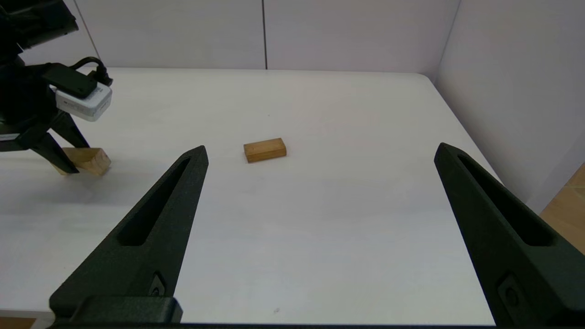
camera depth of the rectangular building block at <264, 150>: 44.6 cm
the arched building block at <86, 159> len: 5.2 cm
